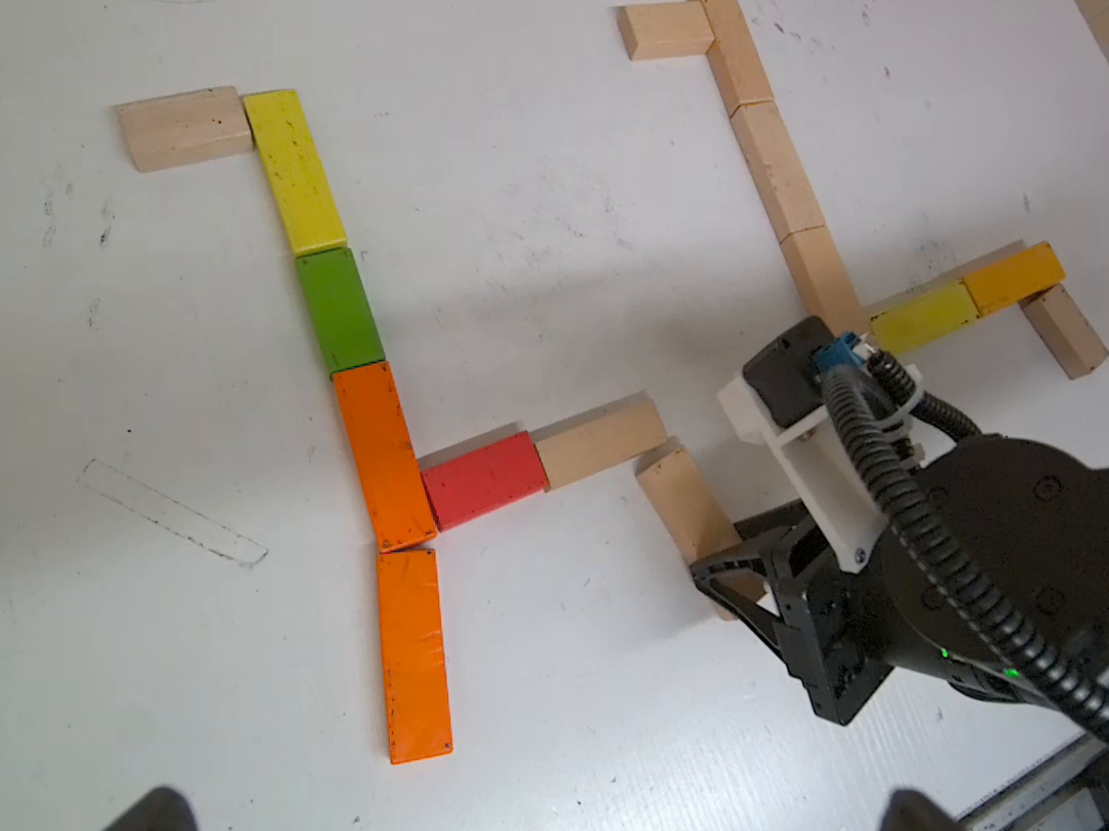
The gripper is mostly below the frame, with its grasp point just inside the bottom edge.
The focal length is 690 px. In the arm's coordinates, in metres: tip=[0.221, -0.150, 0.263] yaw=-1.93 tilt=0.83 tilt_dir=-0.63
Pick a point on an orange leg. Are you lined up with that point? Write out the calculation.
Orange leg: at (416, 658)
Going straight down, the gripper lands at: (395, 727)
Offset right in the picture ≈ 0.007 m
Offset up in the picture ≈ 0.028 m
Picture right, in the arm's axes = (cos(yaw), sin(yaw)) = (cos(-1.93), sin(-1.93)) = (-0.352, -0.936)
Picture up, in the arm's axes = (-sin(yaw), cos(yaw)) = (0.936, -0.352)
Move = offset right × picture right + offset up × picture up = 0.007 × (-0.352, -0.936) + 0.028 × (0.936, -0.352) = (0.024, -0.016) m
Goal = tip + move = (0.221, -0.150) + (0.024, -0.016) = (0.245, -0.166) m
Distance to move = √(0.024² + (-0.016)²) = 0.029 m
Lined up (within 0.02 m)? 0.029 ≥ 0.02, so no
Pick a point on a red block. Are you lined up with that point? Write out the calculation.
Red block: at (482, 478)
Going straight down, the gripper lands at: (395, 727)
Offset right in the picture ≈ 0.037 m
Offset up in the picture ≈ 0.110 m
Picture right, in the arm's axes = (cos(yaw), sin(yaw)) = (cos(-1.93), sin(-1.93)) = (-0.352, -0.936)
Picture up, in the arm's axes = (-sin(yaw), cos(yaw)) = (0.936, -0.352)
Move = offset right × picture right + offset up × picture up = 0.037 × (-0.352, -0.936) + 0.110 × (0.936, -0.352) = (0.090, -0.073) m
Goal = tip + move = (0.221, -0.150) + (0.090, -0.073) = (0.311, -0.223) m
Distance to move = √(0.090² + (-0.073)²) = 0.116 m
Lined up (within 0.02 m)? 0.116 ≥ 0.02, so no
